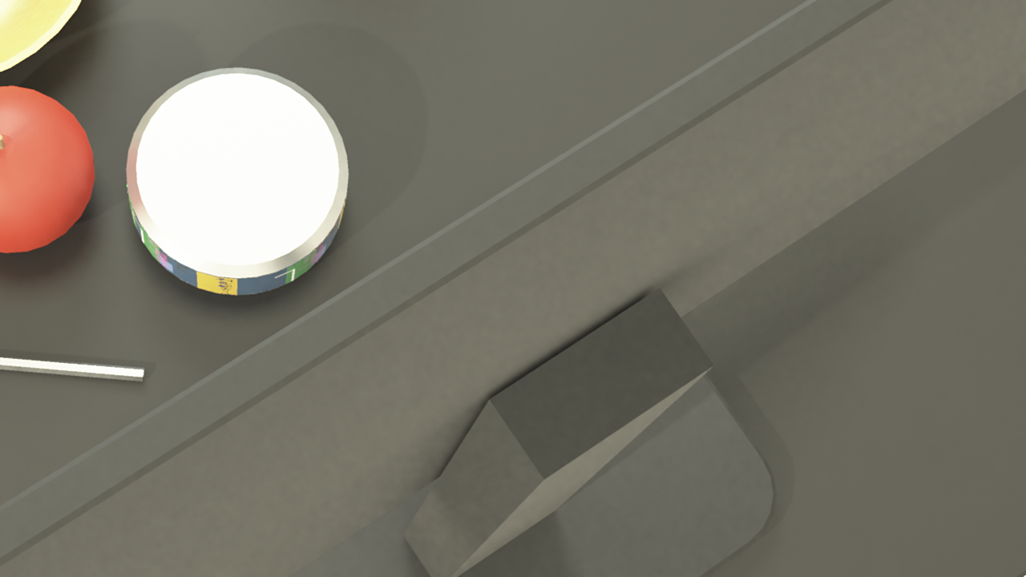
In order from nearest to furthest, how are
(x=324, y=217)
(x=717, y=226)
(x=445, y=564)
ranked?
(x=717, y=226) → (x=445, y=564) → (x=324, y=217)

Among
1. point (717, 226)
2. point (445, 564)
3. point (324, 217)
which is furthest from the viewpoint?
point (324, 217)

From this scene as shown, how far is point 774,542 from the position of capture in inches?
32.25

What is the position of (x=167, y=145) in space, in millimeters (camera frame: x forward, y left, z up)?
(789, 133, 55)

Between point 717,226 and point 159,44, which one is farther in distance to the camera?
point 159,44

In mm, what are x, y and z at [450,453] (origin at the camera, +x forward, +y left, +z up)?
(620, 19, -50)

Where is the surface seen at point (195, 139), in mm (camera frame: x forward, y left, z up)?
(791, 122, 57)

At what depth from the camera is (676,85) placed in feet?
1.143

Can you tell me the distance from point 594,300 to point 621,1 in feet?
1.302

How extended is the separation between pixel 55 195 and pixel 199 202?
5.4 cm

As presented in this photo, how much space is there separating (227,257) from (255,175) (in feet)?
0.112

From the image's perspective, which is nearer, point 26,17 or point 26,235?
point 26,235

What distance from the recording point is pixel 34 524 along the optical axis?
0.316 metres

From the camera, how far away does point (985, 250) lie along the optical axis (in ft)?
2.828

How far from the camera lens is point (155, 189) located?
0.784m

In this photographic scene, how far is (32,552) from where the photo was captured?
321mm

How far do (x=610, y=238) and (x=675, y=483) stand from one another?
41.2cm

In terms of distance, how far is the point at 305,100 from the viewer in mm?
801

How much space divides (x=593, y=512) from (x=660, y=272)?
0.292m

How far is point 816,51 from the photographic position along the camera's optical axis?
357mm

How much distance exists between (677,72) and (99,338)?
26.2cm

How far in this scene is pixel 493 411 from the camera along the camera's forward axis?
534 mm

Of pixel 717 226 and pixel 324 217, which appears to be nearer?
pixel 717 226
